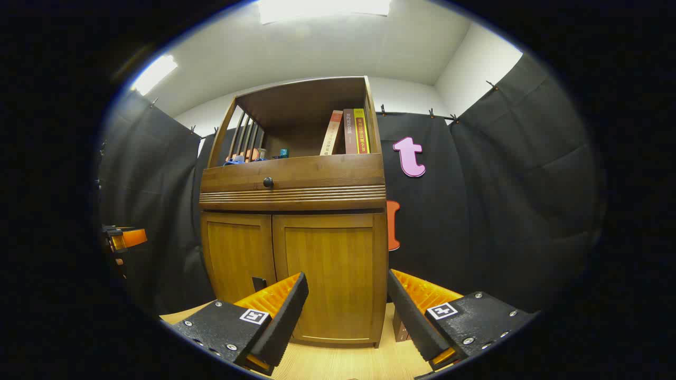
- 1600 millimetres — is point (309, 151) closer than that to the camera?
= yes
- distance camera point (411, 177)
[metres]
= 0.972
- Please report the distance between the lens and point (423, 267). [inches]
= 33.6
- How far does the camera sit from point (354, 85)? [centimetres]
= 62.1
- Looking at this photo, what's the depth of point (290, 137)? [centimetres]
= 93.7
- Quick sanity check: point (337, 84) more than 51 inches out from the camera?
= no
